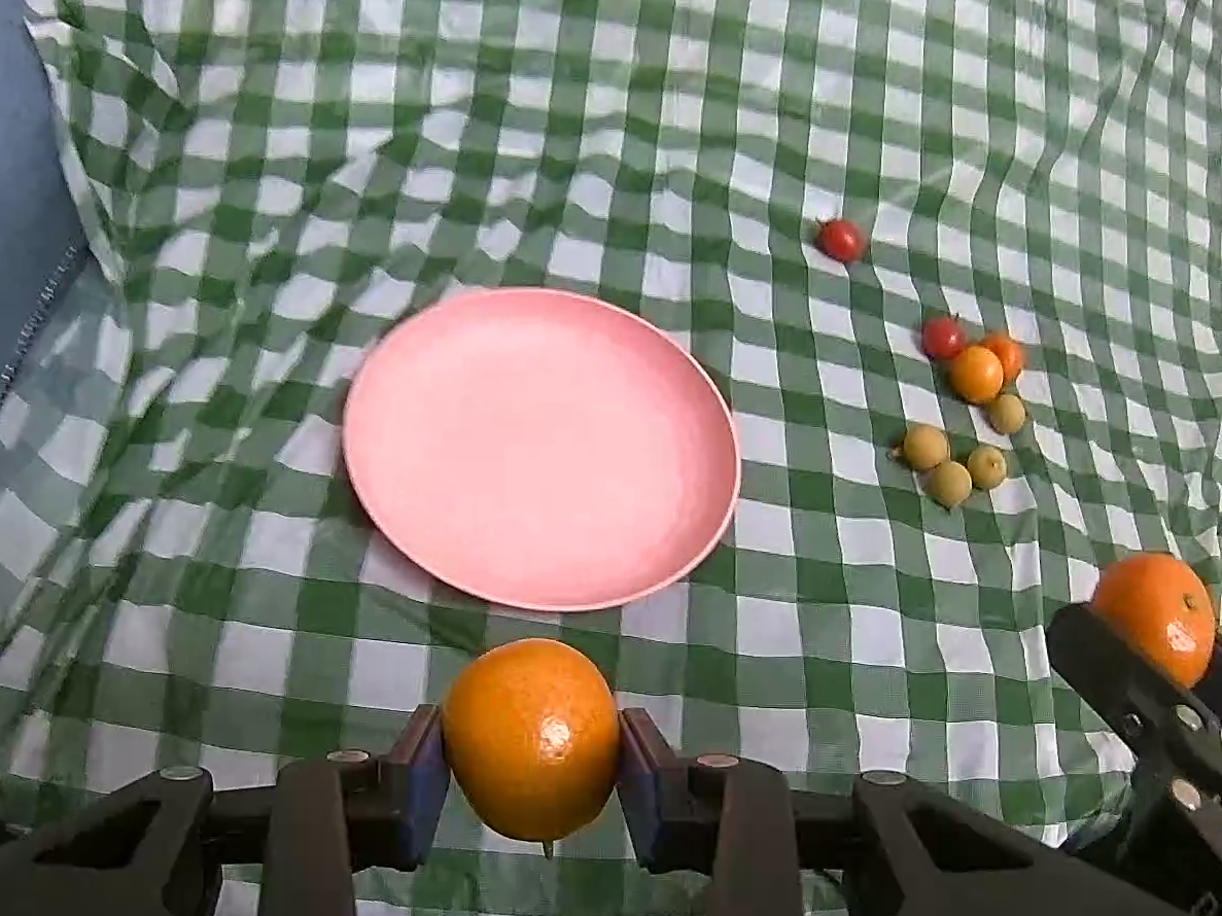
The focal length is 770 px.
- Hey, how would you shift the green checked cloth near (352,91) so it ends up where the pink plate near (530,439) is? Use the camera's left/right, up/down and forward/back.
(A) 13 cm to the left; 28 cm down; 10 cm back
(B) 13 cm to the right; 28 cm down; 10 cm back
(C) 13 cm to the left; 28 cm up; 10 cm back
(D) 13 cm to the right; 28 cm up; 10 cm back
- B
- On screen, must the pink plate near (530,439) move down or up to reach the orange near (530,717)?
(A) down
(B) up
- A
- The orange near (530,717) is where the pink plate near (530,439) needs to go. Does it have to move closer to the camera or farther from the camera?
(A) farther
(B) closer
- B
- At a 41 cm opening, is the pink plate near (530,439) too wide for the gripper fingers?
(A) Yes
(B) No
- B
